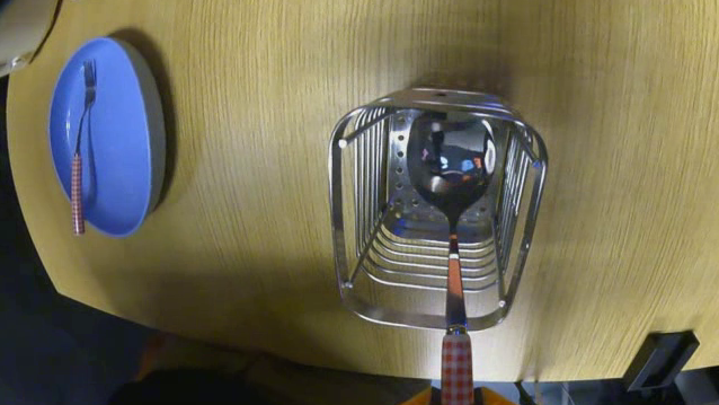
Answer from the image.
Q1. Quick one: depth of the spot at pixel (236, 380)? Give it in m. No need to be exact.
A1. Around 0.35 m.

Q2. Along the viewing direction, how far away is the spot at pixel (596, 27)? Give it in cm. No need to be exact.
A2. 15 cm, roughly.

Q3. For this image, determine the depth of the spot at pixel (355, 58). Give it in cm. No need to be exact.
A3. Somewhere near 21 cm.

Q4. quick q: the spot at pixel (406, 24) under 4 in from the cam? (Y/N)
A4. N

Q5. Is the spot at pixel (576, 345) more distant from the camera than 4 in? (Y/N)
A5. Y

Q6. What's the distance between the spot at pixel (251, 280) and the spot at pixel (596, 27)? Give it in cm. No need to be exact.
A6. 34 cm or so.

